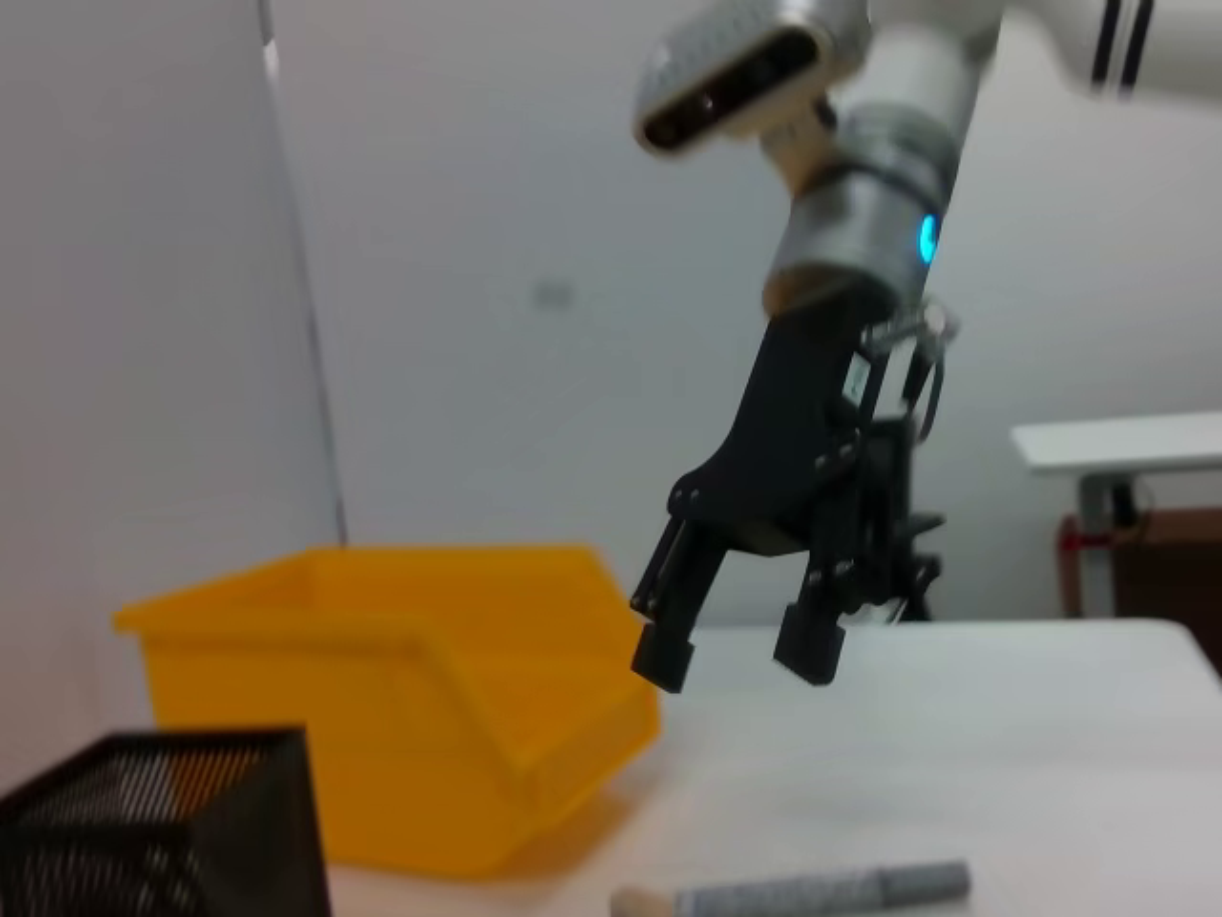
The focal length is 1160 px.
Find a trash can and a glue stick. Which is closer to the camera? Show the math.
Trash can: pixel (384, 669), depth ≈ 47.7 cm
Glue stick: pixel (821, 891), depth ≈ 43.3 cm
Depths: 43.3 < 47.7
Answer: glue stick
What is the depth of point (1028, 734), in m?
0.591
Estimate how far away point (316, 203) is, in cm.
89.5
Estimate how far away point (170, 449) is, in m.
0.735
